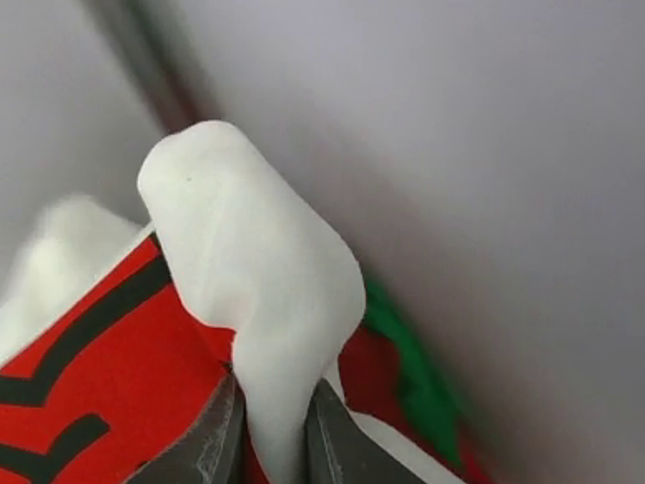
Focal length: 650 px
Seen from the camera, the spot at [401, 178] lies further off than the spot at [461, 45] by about 2.0 inches.
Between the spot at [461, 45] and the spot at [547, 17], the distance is 0.8 inches.
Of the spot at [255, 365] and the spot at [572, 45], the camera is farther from the spot at [255, 365].
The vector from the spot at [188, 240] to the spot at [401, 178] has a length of 2.2 inches.
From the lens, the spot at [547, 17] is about 3.9 inches away.
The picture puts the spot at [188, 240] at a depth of 6.2 inches.
